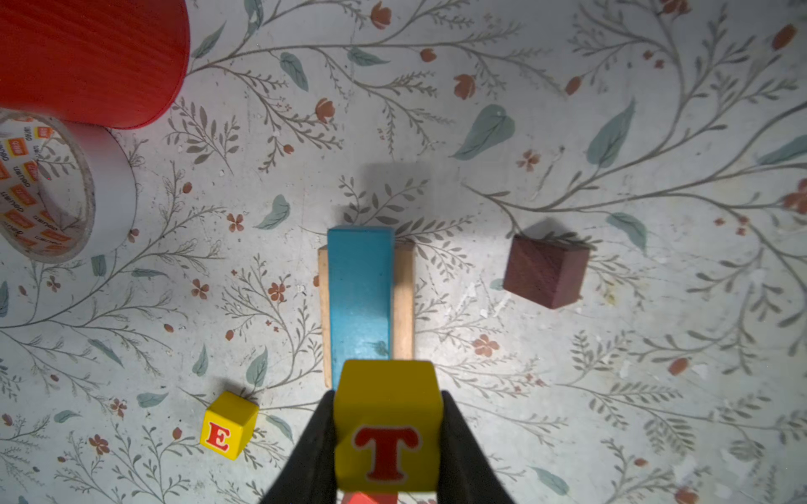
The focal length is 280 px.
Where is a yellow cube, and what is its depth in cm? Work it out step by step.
Pixel: (388, 401)
Endpoints: (335, 426), (440, 426)
Span in the image = 440 - 335 = 105 px
Real span ~ 2.8 cm
Distance = focal length * real span / span in the image = 280 * 2.8 / 105 = 7.5 cm
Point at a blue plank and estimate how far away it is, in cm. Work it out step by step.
Pixel: (359, 247)
Endpoints: (330, 307), (391, 307)
Span in the image = 391 - 330 = 61 px
Real span ~ 2.9 cm
Distance = focal length * real span / span in the image = 280 * 2.9 / 61 = 13.3 cm
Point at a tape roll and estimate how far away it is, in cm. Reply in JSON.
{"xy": [68, 195], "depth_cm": 20.1}
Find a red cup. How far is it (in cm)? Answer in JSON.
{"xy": [93, 56], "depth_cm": 13.1}
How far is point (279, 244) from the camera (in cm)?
18.1
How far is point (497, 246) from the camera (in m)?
0.159
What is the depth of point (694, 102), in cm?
13.3
